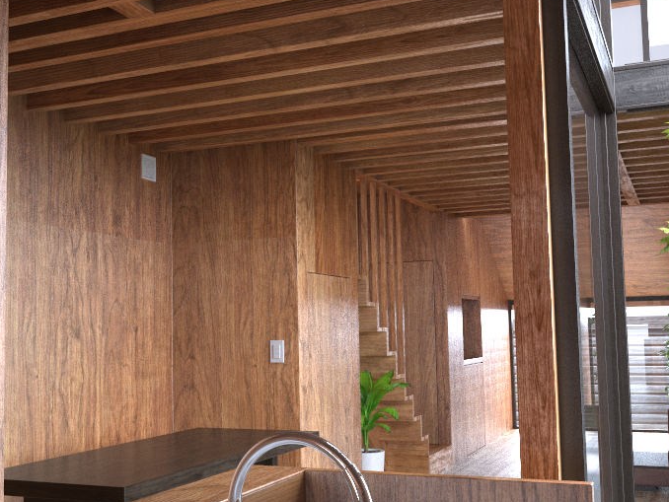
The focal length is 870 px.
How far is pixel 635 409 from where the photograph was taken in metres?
10.2

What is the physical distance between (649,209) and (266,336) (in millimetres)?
5466

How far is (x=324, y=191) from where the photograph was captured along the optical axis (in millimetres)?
5366

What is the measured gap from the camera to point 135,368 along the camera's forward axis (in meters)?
4.83

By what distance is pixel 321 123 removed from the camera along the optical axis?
15.6ft

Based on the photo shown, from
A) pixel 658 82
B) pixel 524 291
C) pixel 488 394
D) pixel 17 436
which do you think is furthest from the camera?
pixel 488 394

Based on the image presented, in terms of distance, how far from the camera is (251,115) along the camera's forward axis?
4.35m

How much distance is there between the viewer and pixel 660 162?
5.90 metres

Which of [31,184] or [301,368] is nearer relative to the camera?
[31,184]

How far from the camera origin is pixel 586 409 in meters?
3.14

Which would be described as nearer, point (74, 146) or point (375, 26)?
point (375, 26)

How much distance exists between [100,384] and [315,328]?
4.22ft

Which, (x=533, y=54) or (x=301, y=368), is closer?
(x=533, y=54)

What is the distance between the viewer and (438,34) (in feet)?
11.1

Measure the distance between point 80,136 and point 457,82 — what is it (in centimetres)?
195

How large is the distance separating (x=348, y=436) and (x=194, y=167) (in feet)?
6.37

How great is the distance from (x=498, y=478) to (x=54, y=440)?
306 cm

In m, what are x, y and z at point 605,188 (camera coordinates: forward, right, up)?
(4.32, 1.32, 0.30)

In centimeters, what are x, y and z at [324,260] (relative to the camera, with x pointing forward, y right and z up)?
(531, -6, -6)

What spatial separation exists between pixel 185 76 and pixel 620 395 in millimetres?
2541

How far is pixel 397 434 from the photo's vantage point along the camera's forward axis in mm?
7099

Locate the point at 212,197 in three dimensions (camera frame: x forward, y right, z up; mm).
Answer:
(5170, -724, 316)

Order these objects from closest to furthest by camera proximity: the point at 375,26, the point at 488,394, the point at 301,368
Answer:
1. the point at 375,26
2. the point at 301,368
3. the point at 488,394
